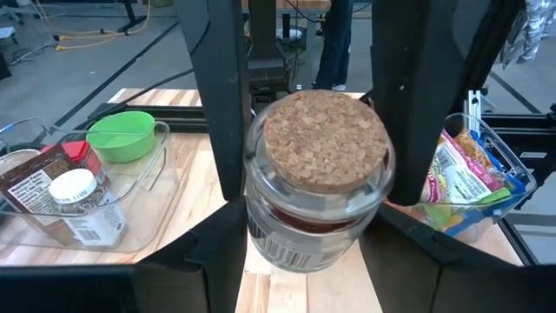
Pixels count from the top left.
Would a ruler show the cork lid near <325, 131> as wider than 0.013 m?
yes
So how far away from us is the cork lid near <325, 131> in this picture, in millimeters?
68 mm
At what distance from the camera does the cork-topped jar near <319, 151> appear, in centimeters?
6.4 cm
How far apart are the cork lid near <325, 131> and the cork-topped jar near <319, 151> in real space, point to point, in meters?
0.006 m
